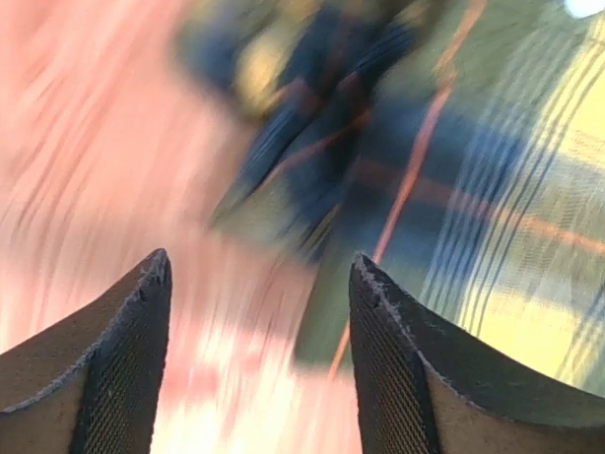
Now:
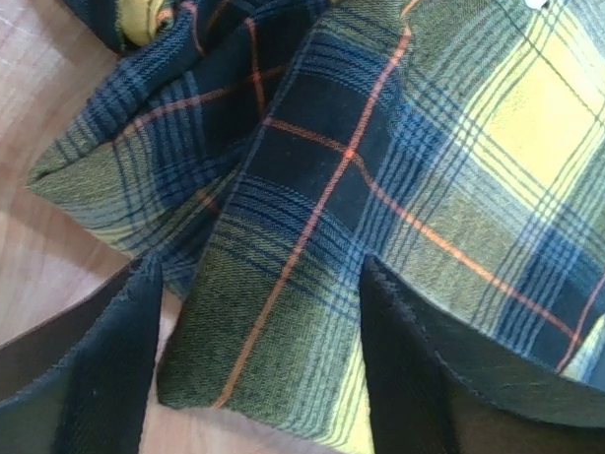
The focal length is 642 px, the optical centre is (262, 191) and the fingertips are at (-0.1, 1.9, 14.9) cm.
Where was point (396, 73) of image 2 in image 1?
[450, 107]
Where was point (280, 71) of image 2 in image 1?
[368, 117]
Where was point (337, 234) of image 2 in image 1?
[420, 237]
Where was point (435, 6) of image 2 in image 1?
[479, 44]
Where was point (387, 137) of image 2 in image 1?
[460, 153]
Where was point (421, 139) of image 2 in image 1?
[499, 148]
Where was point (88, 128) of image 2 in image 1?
[245, 180]
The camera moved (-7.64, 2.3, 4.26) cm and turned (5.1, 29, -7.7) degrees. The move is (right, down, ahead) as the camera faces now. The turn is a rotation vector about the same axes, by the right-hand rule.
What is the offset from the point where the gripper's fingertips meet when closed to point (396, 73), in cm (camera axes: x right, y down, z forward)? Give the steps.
In image 1: (450, 107)
Lens distortion: small
Corrected for the turn = (450, 107) rotated by (-5.1, -29, 7.7) degrees = (124, 170)
Disparity in x = 124 - 396 = -272 px
Pixels from centre = 124 - 262 = -138 px
Depth = (focal length · move right - pixels from centre · move ahead) / disparity = (642 · (-7.64) - (-138) · 4.26) / (-272) = (-4904.88 - (-587.88)) / (-272) = -4317 / (-272) = 15.9 cm
Right of the camera = (x - centre x) · depth / focal length = (396 - 262) · 15.9 / 642 = 3.3 cm
Down from the camera = (y - centre y) · depth / focal length = (73 - 191) · 15.9 / 642 = -2.9 cm
From the fingertips = (right, down, depth) - fingertips = (3.3, -2.9, 15.9) - (-0.1, 1.9, 14.9) = (3.4, -4.8, 1.0) cm
Would the fingertips close on that exact spot? no
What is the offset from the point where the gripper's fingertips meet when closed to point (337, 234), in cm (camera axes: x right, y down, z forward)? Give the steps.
In image 1: (420, 237)
Lens distortion: small
Corrected for the turn = (420, 237) rotated by (-5.1, -29, 7.7) degrees = (77, 295)
Disparity in x = 77 - 337 = -260 px
Pixels from centre = 77 - 262 = -185 px
Depth = (focal length · move right - pixels from centre · move ahead) / disparity = (642 · (-7.64) - (-185) · 4.26) / (-260) = (-4904.88 - (-788.1)) / (-260) = -4116.78 / (-260) = 15.8 cm
Right of the camera = (x - centre x) · depth / focal length = (337 - 262) · 15.8 / 642 = 1.8 cm
Down from the camera = (y - centre y) · depth / focal length = (234 - 191) · 15.8 / 642 = 1.1 cm
From the fingertips = (right, down, depth) - fingertips = (1.8, 1.1, 15.8) - (-0.1, 1.9, 14.9) = (1.9, -0.8, 0.9) cm
Would the fingertips close on that exact spot? maybe
